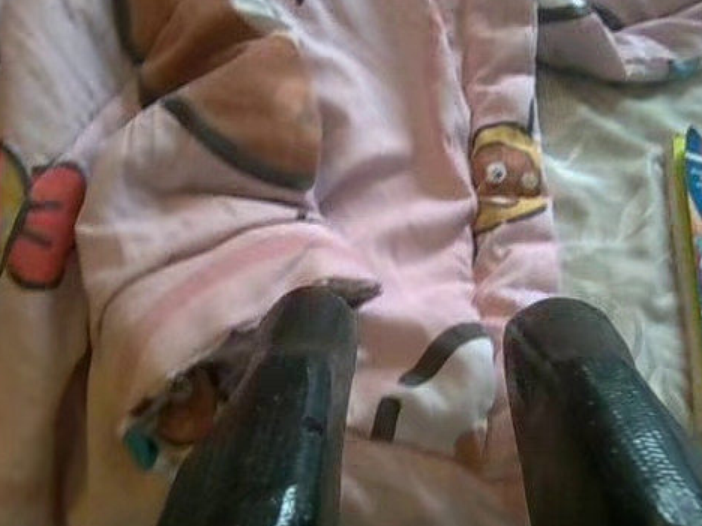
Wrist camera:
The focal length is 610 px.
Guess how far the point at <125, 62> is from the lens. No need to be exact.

0.29 m

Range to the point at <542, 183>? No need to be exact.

0.33 m

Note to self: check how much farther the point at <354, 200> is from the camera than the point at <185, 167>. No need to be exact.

0.05 m

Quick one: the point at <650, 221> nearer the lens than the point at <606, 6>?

yep

